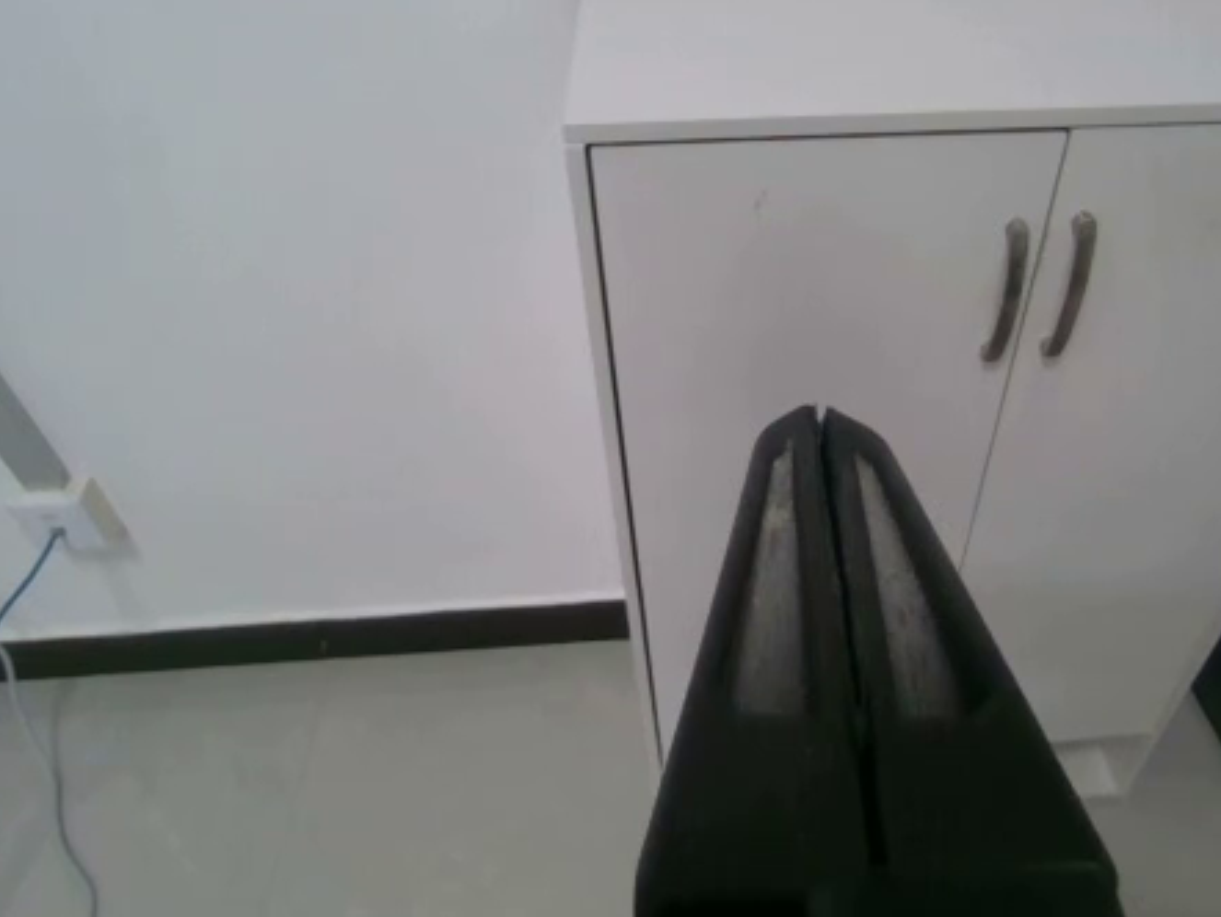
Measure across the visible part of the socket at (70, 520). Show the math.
Real span: about 9.1 cm
Endpoints: (28, 533), (113, 508)
Span in the image = sqrt((113 - 28)^2 + (533 - 508)^2) = 89 px
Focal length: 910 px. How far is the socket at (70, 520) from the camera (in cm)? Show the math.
Distance from the camera = focal length * real span / span in the image = 910 * 9.1 / 89 = 93.0 cm
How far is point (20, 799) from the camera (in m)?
0.982
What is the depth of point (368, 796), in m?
0.987
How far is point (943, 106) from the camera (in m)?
0.435
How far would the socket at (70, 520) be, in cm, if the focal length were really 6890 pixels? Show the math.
Distance from the camera = focal length * real span / span in the image = 6890 * 9.1 / 89 = 704.5 cm
